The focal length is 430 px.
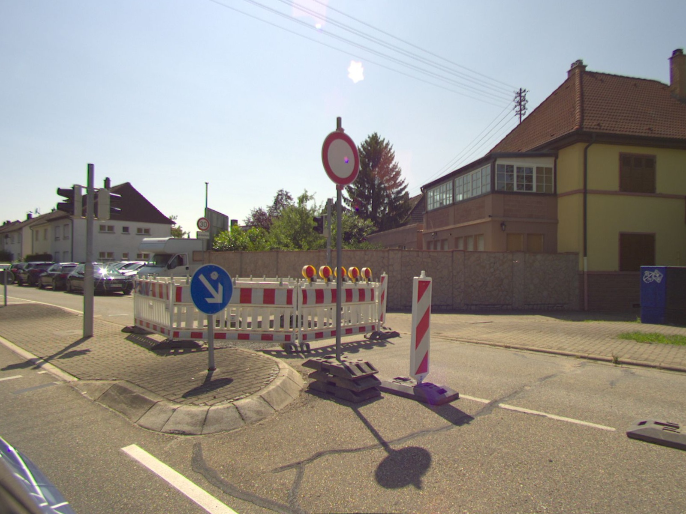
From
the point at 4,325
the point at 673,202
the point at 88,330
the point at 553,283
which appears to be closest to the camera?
the point at 88,330

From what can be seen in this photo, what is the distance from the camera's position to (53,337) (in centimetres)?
842

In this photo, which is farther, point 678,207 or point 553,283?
point 678,207

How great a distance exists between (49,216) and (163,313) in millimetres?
60991

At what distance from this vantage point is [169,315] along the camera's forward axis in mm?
7285

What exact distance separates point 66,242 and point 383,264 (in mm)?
44826

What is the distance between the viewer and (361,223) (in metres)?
39.1

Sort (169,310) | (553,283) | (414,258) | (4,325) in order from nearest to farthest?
(169,310) → (4,325) → (414,258) → (553,283)

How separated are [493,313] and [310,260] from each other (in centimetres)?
652

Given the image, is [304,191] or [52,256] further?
[52,256]

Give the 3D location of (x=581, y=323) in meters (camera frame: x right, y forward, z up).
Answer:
(6.45, 11.26, -1.74)

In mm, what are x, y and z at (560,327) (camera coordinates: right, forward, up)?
(5226, 10017, -1642)

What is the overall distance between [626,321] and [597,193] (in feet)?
19.8

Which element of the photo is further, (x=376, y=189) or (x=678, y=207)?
(x=376, y=189)

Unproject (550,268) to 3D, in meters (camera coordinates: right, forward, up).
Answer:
(7.85, 15.80, -0.44)

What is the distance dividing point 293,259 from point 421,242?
11586mm

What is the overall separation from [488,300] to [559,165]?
21.5 ft

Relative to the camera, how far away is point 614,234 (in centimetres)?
1629

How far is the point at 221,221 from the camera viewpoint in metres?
23.0

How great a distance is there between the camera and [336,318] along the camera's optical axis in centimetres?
1096

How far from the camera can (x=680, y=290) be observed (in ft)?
36.4

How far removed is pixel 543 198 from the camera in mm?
17210

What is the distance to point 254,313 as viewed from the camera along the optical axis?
283 inches
